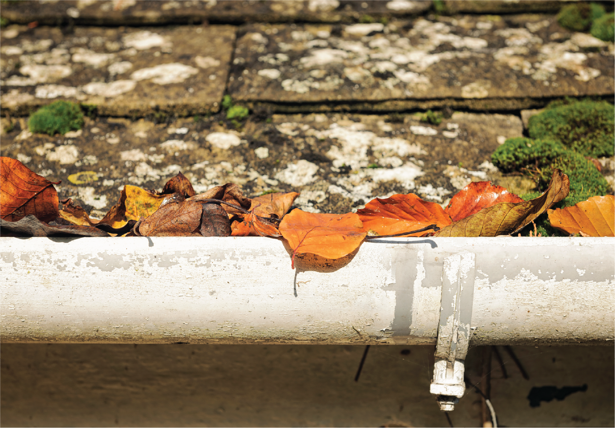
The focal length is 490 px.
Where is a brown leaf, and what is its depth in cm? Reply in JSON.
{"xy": [510, 213], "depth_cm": 31.4}
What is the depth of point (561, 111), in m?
0.447
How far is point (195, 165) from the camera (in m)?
0.421
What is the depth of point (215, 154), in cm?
43.2
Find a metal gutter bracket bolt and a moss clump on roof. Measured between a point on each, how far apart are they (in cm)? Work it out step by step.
Metal gutter bracket bolt: at (454, 329), depth: about 29.1 cm
Moss clump on roof: at (547, 162), depth: about 40.0 cm
Gap across the image: about 15.5 cm
Depth gap = 40.0 - 29.1 = 10.9 cm
Total distance = sqrt(gap across the image^2 + depth gap^2) = sqrt(15.5^2 + 10.9^2) = 18.9 cm
